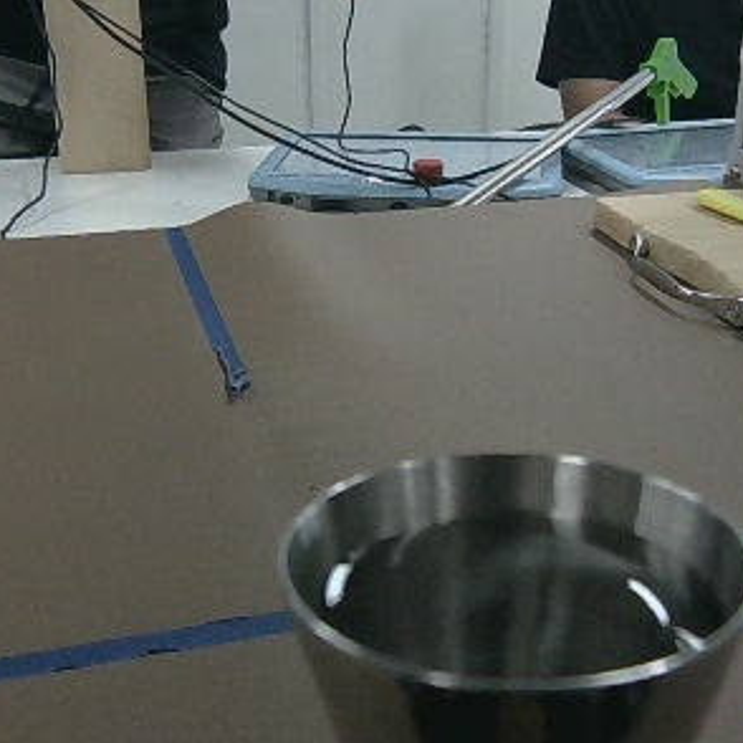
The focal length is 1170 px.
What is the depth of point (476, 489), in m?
0.14
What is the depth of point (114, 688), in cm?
29.7
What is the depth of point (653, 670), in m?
0.10
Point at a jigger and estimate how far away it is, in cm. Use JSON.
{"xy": [521, 655], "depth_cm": 13.8}
